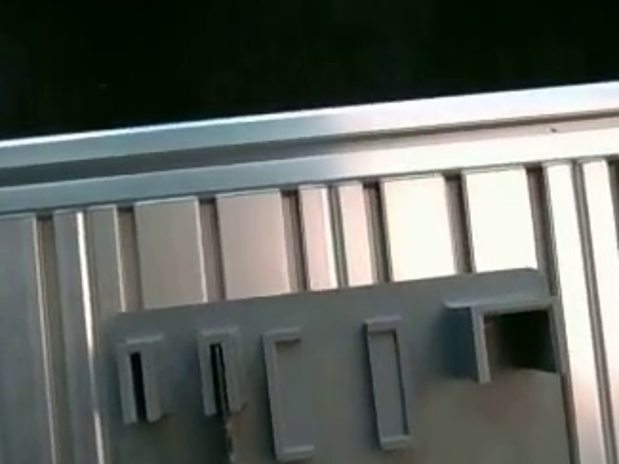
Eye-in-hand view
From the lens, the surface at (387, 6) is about 119 centimeters away.
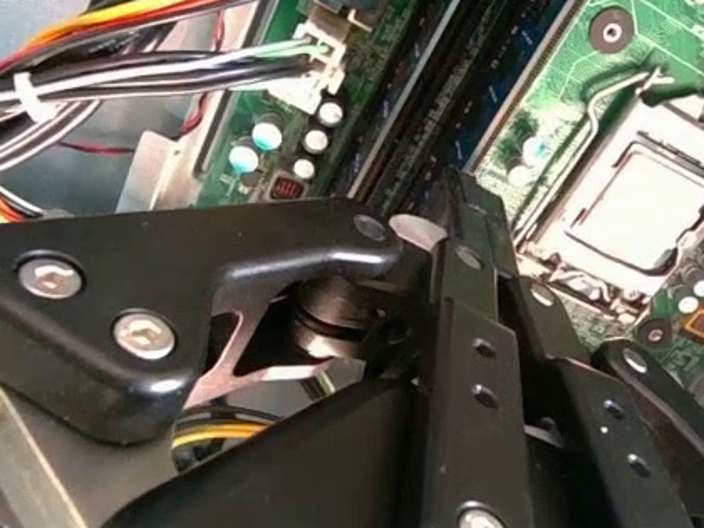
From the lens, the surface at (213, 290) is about 9 centimeters away.
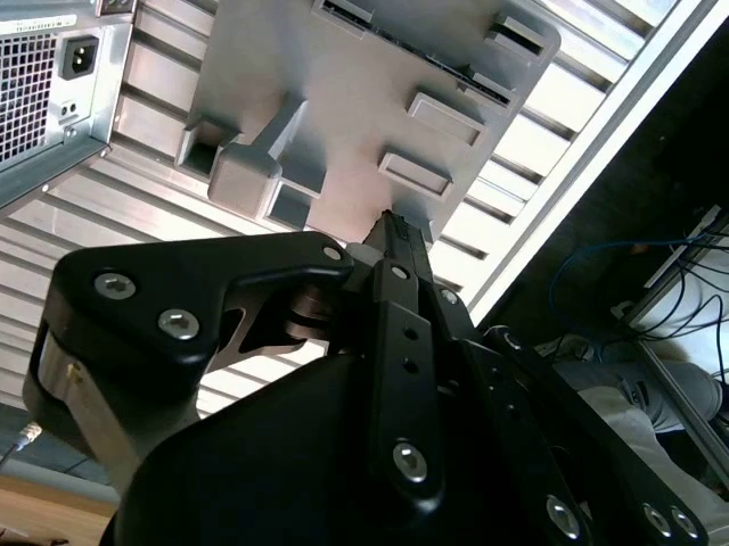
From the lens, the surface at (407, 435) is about 7 centimeters away.
